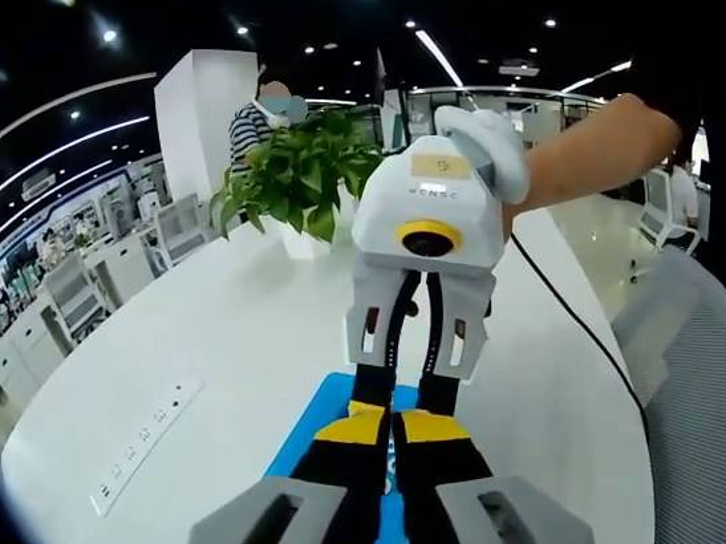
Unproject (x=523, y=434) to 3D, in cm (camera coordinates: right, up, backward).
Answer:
(15.7, -16.2, -21.1)

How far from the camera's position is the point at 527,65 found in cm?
359.5

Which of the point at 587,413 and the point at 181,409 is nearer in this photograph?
the point at 587,413

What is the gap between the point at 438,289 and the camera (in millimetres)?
160

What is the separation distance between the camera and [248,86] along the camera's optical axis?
2765 millimetres

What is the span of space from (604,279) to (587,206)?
2402 millimetres

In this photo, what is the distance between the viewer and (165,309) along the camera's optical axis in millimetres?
572

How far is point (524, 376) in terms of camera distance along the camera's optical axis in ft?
0.90

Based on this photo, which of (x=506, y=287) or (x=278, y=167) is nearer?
(x=506, y=287)

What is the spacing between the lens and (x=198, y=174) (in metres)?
2.60

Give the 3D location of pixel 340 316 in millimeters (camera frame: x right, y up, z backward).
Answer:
(-37, -71, -447)

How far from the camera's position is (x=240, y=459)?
0.23 meters

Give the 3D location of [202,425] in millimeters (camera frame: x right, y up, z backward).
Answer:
(-212, -191, -277)

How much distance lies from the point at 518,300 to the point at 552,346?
116 mm

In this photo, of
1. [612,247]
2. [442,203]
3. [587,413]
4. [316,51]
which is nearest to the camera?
[442,203]

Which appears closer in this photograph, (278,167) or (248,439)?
(248,439)

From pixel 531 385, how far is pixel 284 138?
0.65 m

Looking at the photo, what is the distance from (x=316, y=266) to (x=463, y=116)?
1.798ft

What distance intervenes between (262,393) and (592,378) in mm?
419

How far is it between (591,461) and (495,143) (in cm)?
29.1

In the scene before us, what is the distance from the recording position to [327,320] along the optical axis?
0.45 metres

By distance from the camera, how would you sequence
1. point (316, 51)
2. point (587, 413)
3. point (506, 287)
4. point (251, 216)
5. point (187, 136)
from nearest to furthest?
point (587, 413)
point (506, 287)
point (251, 216)
point (187, 136)
point (316, 51)

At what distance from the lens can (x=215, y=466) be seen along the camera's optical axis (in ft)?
0.74
